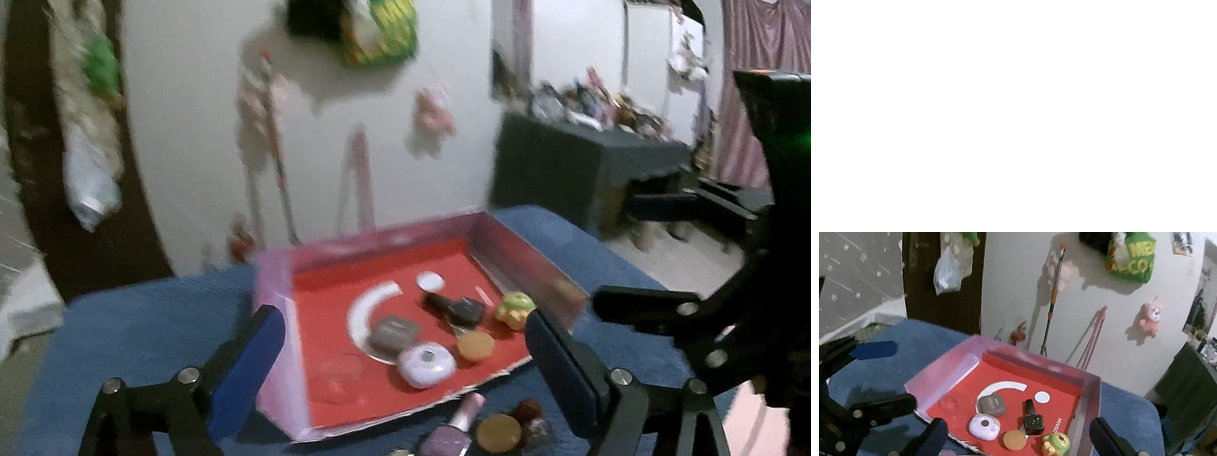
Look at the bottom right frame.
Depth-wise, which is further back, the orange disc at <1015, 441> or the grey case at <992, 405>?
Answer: The grey case
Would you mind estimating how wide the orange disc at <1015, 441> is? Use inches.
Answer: Around 1.6 in
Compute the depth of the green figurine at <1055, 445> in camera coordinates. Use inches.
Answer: Around 9.8 in
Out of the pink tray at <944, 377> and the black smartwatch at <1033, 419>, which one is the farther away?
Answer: The pink tray
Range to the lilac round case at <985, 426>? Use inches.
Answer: Around 10.7 in
